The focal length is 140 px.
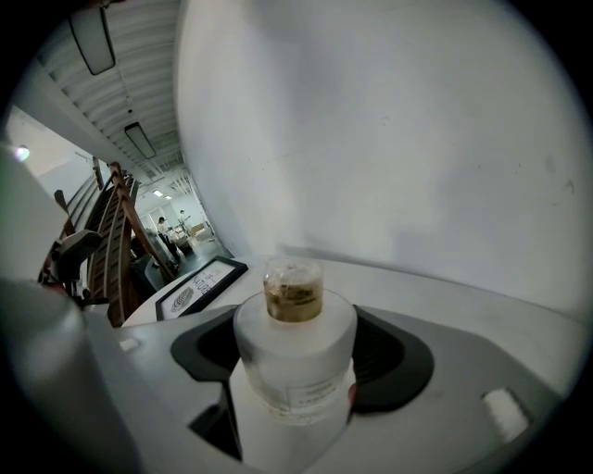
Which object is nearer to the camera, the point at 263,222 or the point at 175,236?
the point at 263,222

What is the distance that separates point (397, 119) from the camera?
3.76 inches

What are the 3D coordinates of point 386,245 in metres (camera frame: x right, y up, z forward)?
(0.127, -0.016, 0.176)

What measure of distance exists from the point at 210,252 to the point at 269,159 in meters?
3.967

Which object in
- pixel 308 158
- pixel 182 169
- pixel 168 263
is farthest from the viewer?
pixel 182 169

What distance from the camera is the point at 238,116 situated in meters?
0.301

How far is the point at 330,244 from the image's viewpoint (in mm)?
276

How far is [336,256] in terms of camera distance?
27.7cm

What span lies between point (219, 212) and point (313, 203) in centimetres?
143.5

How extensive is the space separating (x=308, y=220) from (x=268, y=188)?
0.514 ft

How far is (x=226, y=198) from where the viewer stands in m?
0.845

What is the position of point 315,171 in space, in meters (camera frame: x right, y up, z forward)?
(0.032, 0.103, 0.216)

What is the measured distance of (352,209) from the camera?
0.196 meters

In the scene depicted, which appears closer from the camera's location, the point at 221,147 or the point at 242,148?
the point at 242,148

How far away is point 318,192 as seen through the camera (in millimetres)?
234

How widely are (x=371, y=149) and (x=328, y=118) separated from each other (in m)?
0.072

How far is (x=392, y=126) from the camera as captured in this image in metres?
0.103
